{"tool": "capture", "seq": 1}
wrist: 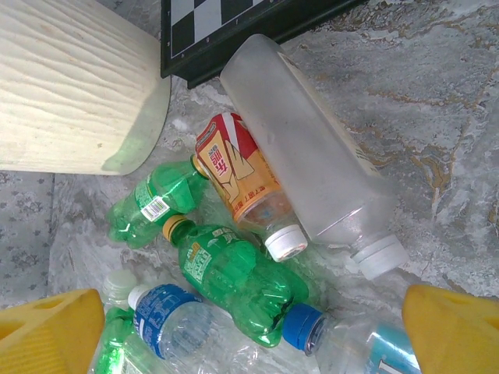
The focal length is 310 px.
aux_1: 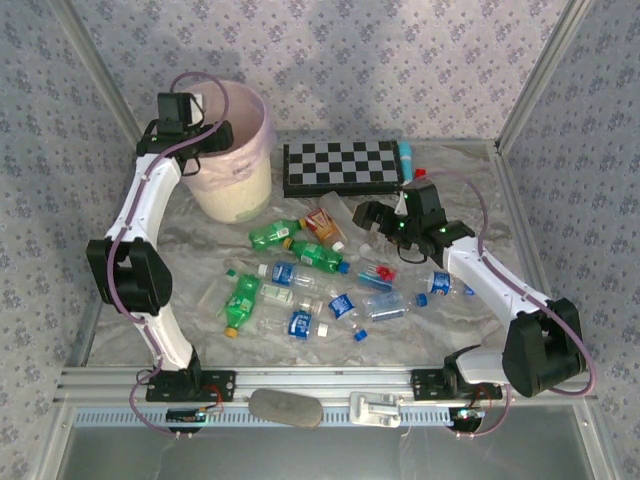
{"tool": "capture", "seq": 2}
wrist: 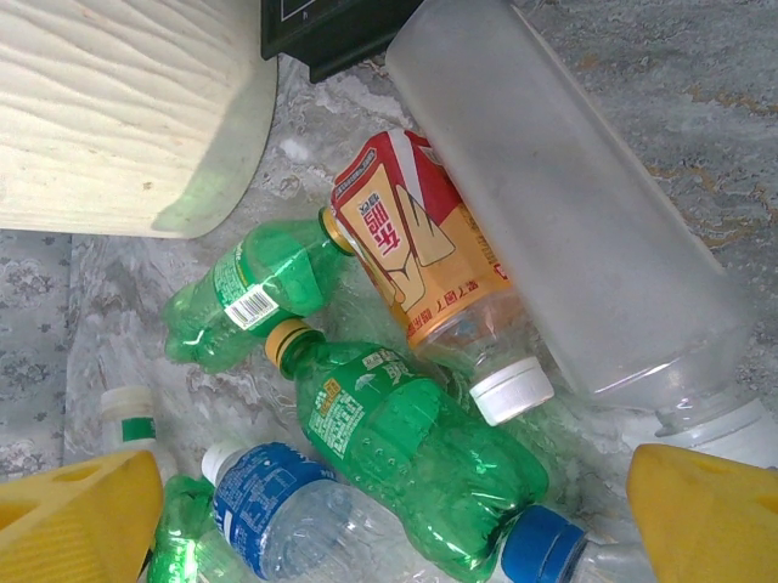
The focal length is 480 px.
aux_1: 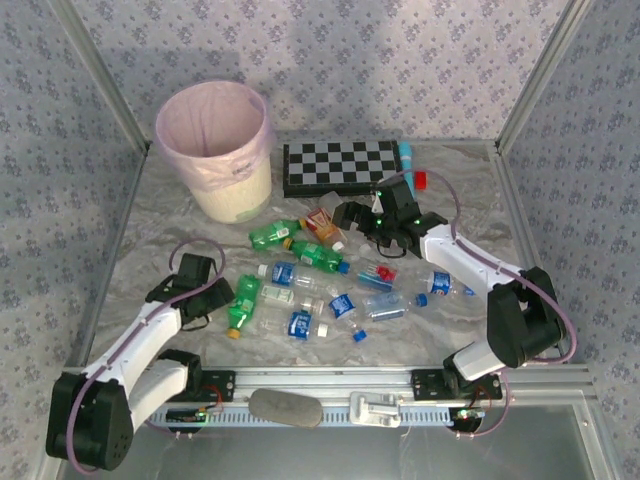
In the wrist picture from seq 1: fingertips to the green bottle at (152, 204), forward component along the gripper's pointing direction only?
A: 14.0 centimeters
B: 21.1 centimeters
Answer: B
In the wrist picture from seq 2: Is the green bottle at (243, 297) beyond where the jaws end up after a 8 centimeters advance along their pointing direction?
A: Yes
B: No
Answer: A
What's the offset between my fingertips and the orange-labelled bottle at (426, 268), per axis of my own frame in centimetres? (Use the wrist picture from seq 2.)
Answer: right by 1.3 centimeters / up by 0.0 centimeters / forward by 10.5 centimeters
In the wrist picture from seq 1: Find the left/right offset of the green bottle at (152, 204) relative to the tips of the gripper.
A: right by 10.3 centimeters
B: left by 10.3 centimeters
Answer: B
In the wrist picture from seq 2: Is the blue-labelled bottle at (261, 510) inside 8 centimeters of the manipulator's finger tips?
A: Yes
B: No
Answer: B
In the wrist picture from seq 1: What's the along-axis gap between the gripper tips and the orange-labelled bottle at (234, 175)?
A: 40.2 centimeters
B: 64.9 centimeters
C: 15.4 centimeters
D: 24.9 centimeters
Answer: C
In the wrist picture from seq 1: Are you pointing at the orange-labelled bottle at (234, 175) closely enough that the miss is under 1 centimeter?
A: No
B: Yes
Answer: A
